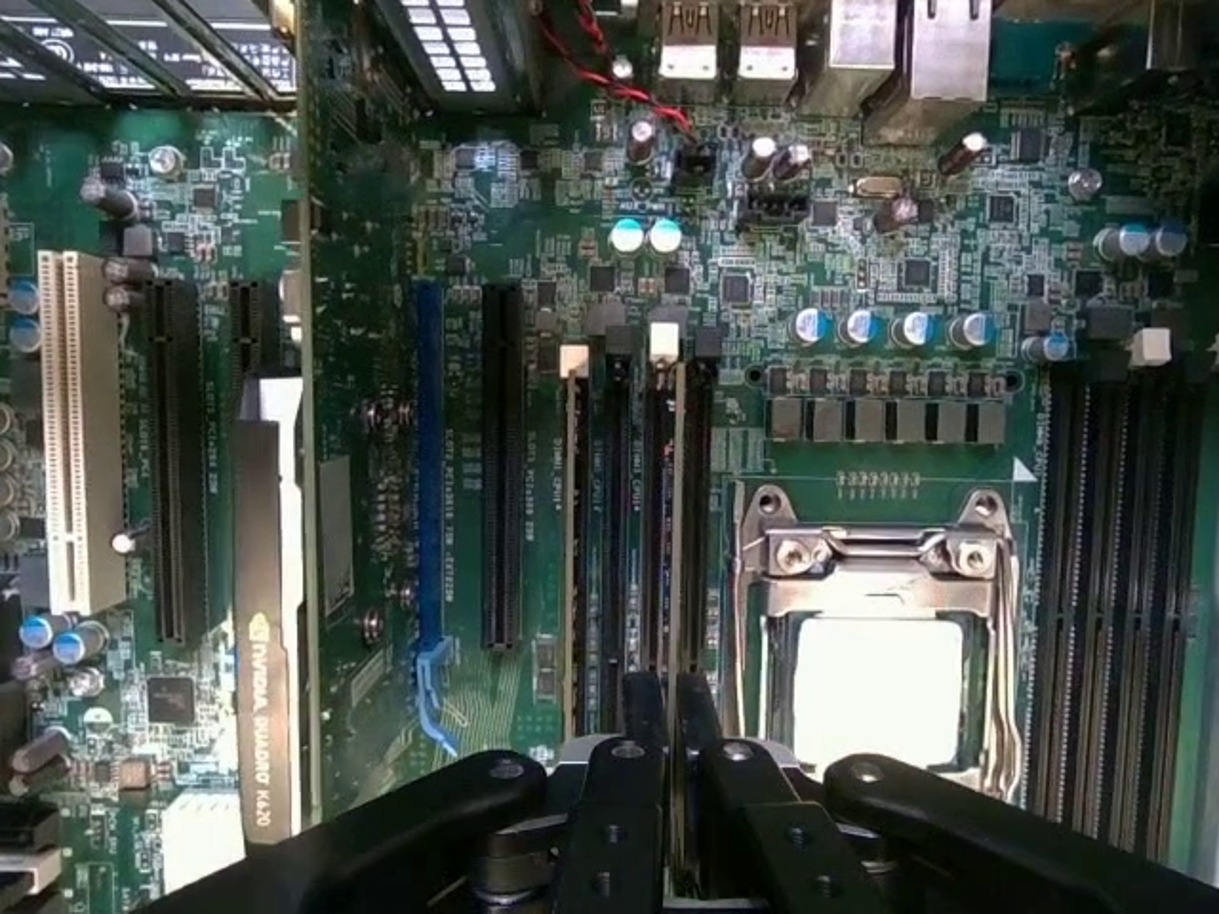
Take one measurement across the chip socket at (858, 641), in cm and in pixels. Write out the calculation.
True size ≈ 6.5 cm
Edges: (763, 640), (1015, 644)
Apparent size = √((1015 - 763)² + (644 - 640)²) = 252 px
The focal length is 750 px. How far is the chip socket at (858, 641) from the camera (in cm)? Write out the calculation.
Depth = focal length × true size / apparent size = 750 × 6.5 / 252 = 19.3 cm
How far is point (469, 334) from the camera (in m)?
0.187
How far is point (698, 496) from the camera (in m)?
0.188
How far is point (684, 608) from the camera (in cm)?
19.1
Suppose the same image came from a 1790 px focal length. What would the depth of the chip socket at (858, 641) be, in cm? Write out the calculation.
Depth = focal length × true size / apparent size = 1790 × 6.5 / 252 = 46.2 cm
